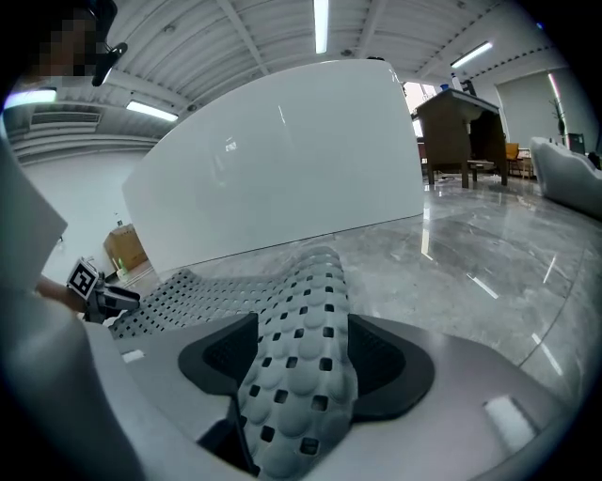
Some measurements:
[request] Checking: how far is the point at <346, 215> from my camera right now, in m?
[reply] ~0.410 meters
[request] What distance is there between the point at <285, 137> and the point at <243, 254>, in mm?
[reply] ~384 millimeters
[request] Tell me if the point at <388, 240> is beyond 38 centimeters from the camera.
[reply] No
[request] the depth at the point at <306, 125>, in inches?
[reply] ~12.9 inches
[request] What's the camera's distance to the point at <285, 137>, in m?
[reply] ~0.342 meters
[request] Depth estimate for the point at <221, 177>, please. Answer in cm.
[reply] ~39.0 centimeters
